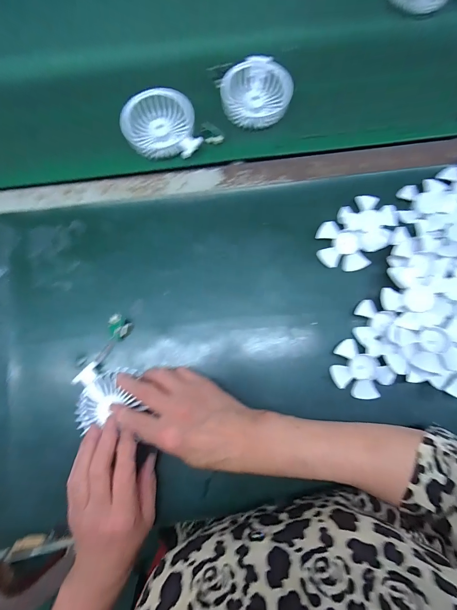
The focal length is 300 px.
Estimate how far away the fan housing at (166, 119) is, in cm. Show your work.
Edges: (119, 123), (194, 123)
True span ≈ 10.4 cm
Span in pixels = 194 - 119 = 75 px
Depth = focal length · true span / span in pixels = 300 · 10.4 / 75 = 41.6 cm
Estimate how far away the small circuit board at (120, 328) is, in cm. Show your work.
Edges: (118, 313), (118, 340)
True span ≈ 3.3 cm
Span in pixels = 340 - 313 = 27 px
Depth = focal length · true span / span in pixels = 300 · 3.3 / 27 = 36.7 cm
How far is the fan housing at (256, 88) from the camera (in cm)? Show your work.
Edges: (219, 92), (293, 92)
True span ≈ 10.5 cm
Span in pixels = 293 - 219 = 74 px
Depth = focal length · true span / span in pixels = 300 · 10.5 / 74 = 42.6 cm
